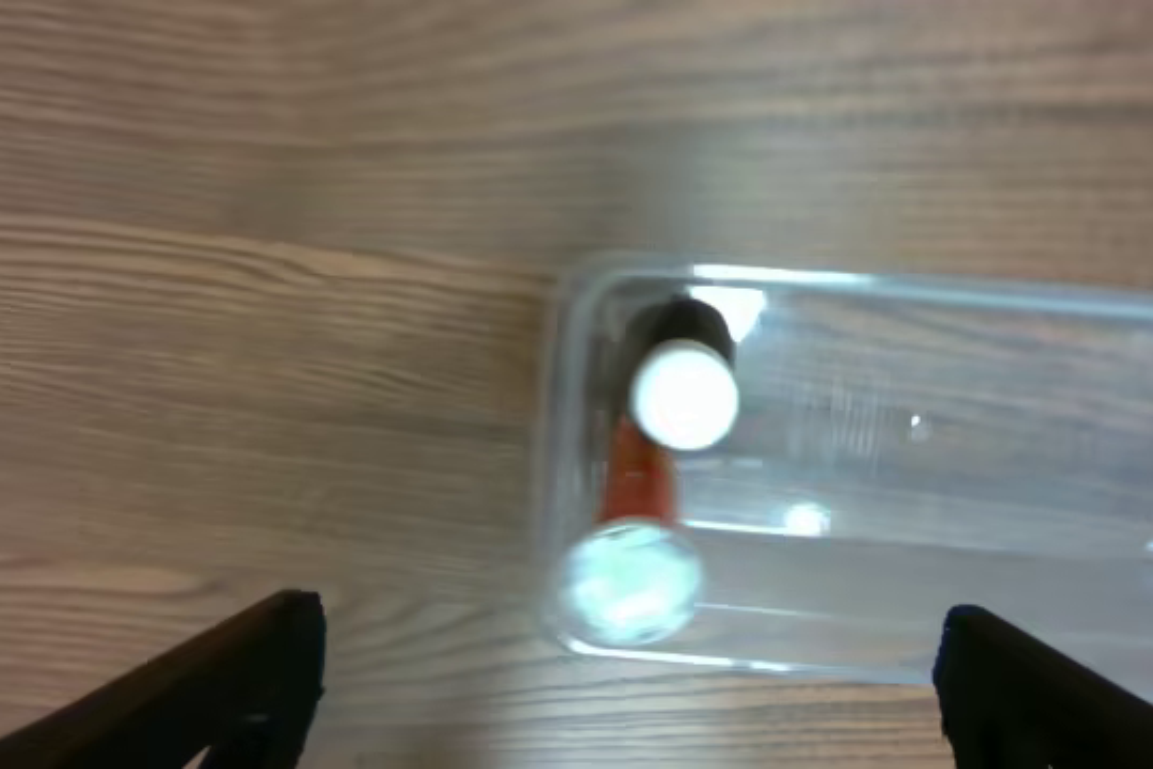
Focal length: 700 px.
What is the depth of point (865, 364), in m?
0.310
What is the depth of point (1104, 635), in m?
0.336
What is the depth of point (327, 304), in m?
0.306
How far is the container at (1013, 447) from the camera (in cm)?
34.0
